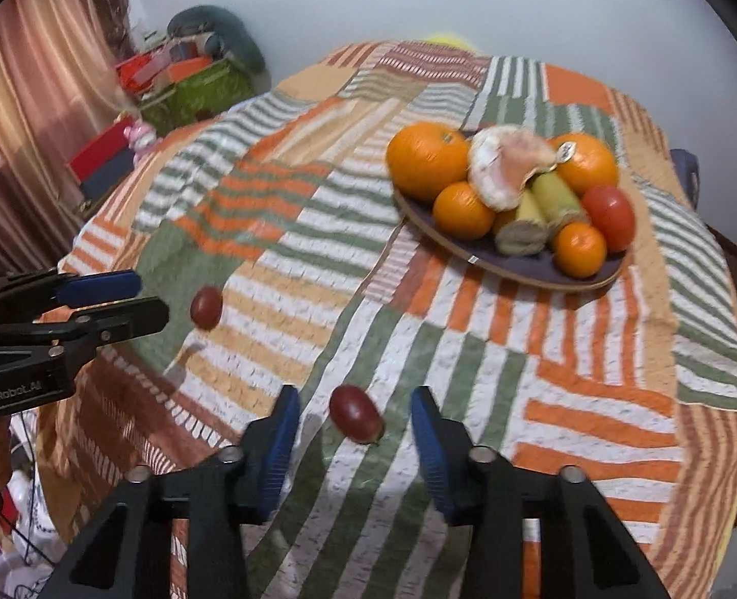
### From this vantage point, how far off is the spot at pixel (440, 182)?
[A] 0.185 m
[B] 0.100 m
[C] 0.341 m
A

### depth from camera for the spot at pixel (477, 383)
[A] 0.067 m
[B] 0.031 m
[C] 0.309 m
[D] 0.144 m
D

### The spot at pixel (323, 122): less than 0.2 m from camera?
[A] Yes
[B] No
B

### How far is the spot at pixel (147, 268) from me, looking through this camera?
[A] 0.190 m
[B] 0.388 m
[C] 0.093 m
A

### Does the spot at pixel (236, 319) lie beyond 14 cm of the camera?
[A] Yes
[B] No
A

